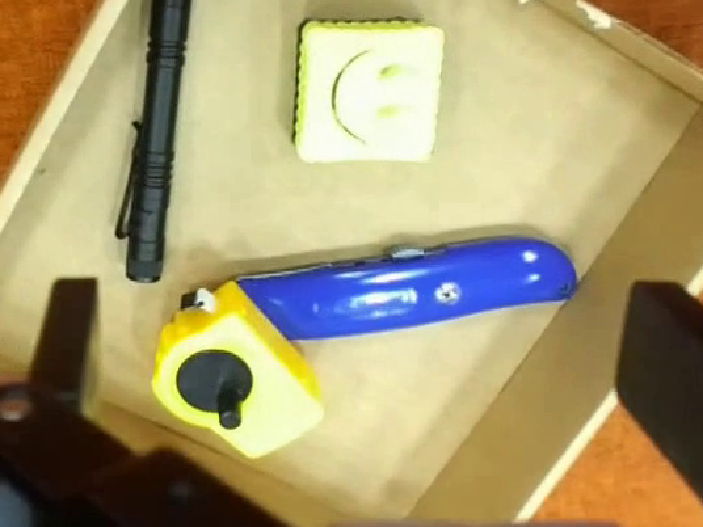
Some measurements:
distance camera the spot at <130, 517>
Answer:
~9 cm
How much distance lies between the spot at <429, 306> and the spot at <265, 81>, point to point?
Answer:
~11 cm
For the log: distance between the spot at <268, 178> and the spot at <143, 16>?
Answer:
~8 cm
